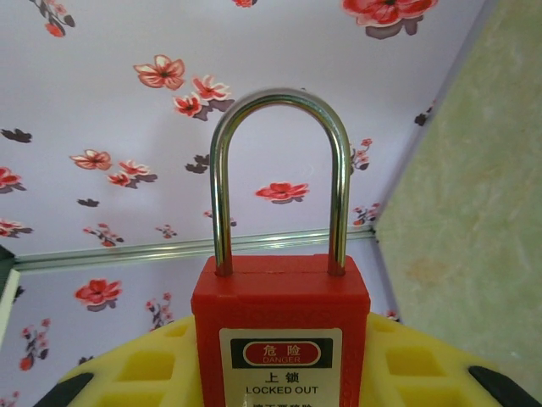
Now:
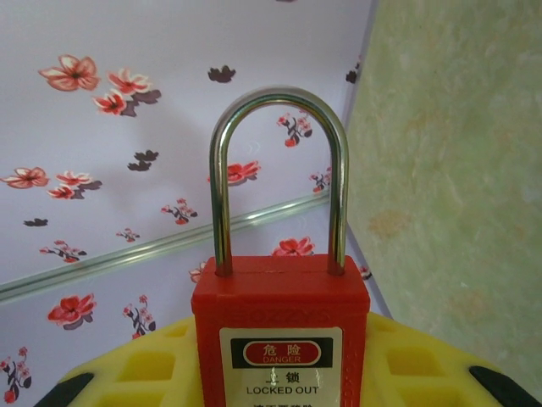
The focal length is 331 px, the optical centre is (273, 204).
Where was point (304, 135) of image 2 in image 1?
[359, 167]
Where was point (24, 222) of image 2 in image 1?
[78, 200]
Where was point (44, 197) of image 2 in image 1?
[102, 180]
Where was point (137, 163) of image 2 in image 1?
[195, 164]
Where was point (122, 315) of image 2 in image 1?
[144, 307]
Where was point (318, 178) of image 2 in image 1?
[362, 212]
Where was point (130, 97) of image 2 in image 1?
[207, 103]
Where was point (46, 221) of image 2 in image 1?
[97, 203]
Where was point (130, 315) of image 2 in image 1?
[152, 309]
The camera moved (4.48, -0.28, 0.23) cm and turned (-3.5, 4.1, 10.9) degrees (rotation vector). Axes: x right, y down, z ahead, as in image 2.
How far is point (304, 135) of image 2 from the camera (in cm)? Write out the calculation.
Match in image 1: (359, 167)
Lens distortion: small
Corrected for the turn = (359, 167) rotated by (3.5, -4.1, -10.9) degrees = (325, 134)
Shift in x = 325 − 304 = 21 px
Pixels from centre = 325 − 273 = 52 px
Depth = (focal length × move right − pixels from centre × move ahead) ÷ shift = (331 × 4.48 − 52 × 0.23) ÷ 21 = (1482.88 − 11.96) ÷ 21 = 1470.92 ÷ 21 = 70.0 cm
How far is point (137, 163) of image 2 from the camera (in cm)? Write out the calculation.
Match in image 1: (195, 164)
Lens distortion: small
Corrected for the turn = (195, 164) rotated by (3.5, -4.1, -10.9) degrees = (161, 161)
Shift in x = 161 − 137 = 24 px
Pixels from centre = 161 − 273 = -112 px
Depth = (focal length × move right − pixels from centre × move ahead) ÷ shift = (331 × 4.48 − (-112) × 0.23) ÷ 24 = (1482.88 − (-25.76)) ÷ 24 = 1508.64 ÷ 24 = 62.9 cm
